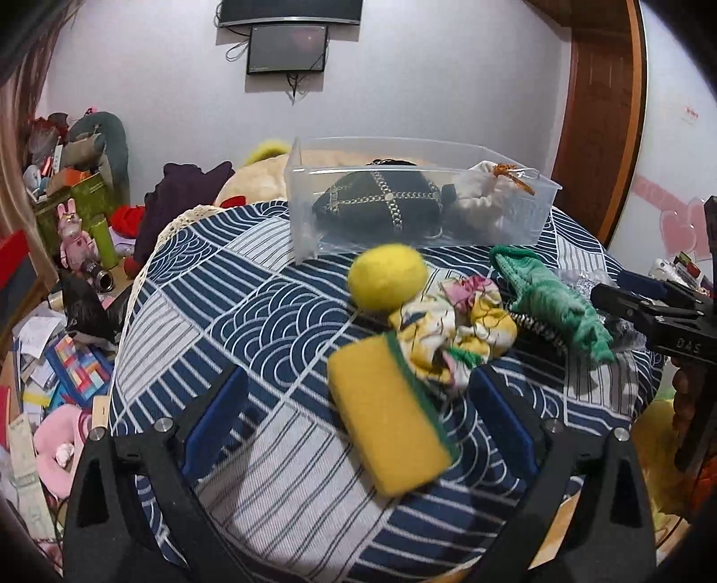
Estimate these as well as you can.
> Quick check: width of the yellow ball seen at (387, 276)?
approximately 4.9cm
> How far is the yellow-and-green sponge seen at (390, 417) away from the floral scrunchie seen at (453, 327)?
approximately 5.8cm
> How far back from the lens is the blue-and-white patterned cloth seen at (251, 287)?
approximately 19.4cm
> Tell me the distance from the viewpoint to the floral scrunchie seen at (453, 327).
approximately 12.9cm
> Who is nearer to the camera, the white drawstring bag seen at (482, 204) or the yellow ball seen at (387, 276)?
the yellow ball
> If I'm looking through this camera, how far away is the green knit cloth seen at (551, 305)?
approximately 12.4cm
